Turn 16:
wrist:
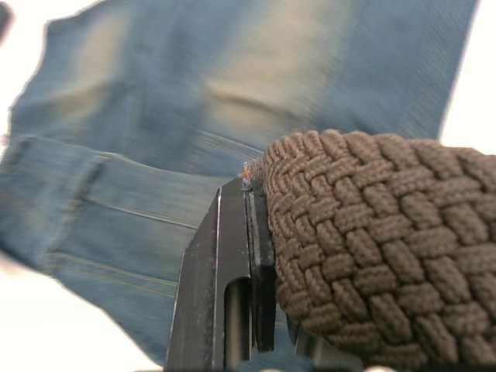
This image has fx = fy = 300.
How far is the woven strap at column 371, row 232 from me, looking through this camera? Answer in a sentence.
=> The woven strap at column 371, row 232 has a depth from the camera of 2.2 inches.
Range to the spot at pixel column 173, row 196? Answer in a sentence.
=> The spot at pixel column 173, row 196 appears at a camera distance of 8.8 inches.
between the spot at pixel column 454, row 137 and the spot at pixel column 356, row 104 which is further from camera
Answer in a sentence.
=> Comparing the spot at pixel column 454, row 137 with the spot at pixel column 356, row 104, the object at greater depth is the spot at pixel column 356, row 104.
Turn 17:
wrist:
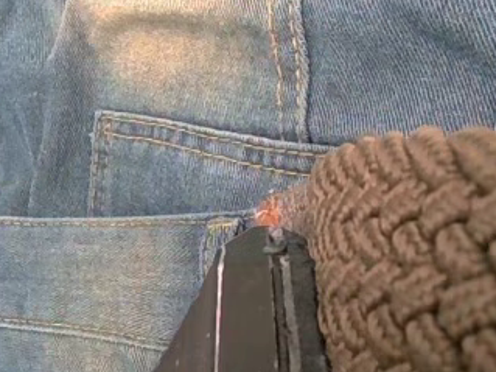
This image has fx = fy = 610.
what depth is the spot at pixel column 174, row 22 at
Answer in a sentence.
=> The spot at pixel column 174, row 22 lies at roughly 7.7 inches from the camera.
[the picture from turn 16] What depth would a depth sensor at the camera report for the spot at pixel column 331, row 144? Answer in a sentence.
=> Looking through the camera, the spot at pixel column 331, row 144 is about 2.6 inches away.
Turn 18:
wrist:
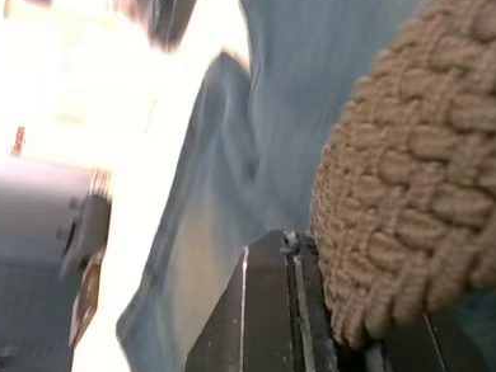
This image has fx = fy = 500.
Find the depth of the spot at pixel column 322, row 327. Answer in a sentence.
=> Looking through the camera, the spot at pixel column 322, row 327 is about 2.5 inches away.
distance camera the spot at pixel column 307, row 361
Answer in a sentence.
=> The estimated depth of the spot at pixel column 307, row 361 from the camera is 2.3 inches.
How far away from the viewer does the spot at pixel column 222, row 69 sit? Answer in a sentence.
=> The spot at pixel column 222, row 69 has a depth from the camera of 13.5 inches.
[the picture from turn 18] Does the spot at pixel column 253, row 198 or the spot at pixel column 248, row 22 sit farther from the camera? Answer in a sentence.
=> Comparing how far the spot at pixel column 253, row 198 and the spot at pixel column 248, row 22 are from the camera, the farther is the spot at pixel column 248, row 22.
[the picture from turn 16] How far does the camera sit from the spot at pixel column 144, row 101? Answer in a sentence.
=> In camera coordinates, the spot at pixel column 144, row 101 has a depth of 12.0 inches.
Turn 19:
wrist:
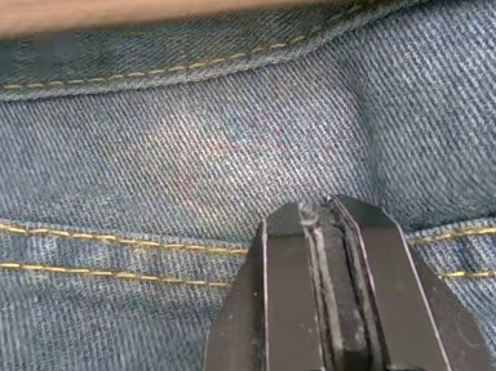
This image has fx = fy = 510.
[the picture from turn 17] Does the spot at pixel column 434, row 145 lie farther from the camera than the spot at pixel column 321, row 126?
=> No.
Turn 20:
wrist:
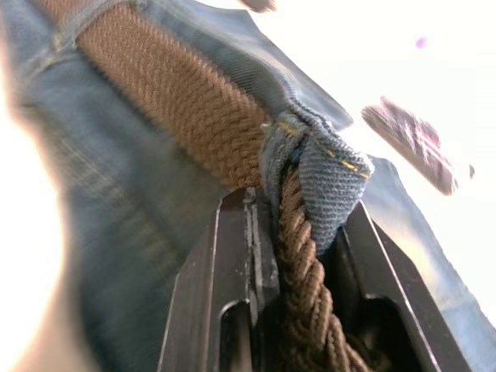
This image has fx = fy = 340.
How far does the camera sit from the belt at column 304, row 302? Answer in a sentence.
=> From the look of it, the belt at column 304, row 302 is 2.3 inches from the camera.
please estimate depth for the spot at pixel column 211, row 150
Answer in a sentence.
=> The distance between the lens and the spot at pixel column 211, row 150 is 4.2 inches.
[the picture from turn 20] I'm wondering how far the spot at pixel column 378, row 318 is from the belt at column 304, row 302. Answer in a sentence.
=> As the crow flies, the belt at column 304, row 302 to the spot at pixel column 378, row 318 is 0.5 inches.
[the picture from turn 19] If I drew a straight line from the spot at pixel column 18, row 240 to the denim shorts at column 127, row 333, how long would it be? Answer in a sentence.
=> The estimated distance from the denim shorts at column 127, row 333 to the spot at pixel column 18, row 240 is 1.2 inches.
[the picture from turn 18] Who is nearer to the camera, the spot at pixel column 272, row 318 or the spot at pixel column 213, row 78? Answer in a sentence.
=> Out of the spot at pixel column 272, row 318 and the spot at pixel column 213, row 78, closest to the camera is the spot at pixel column 272, row 318.
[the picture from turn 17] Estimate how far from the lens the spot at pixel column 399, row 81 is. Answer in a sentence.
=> From the lens, the spot at pixel column 399, row 81 is about 5.8 inches away.
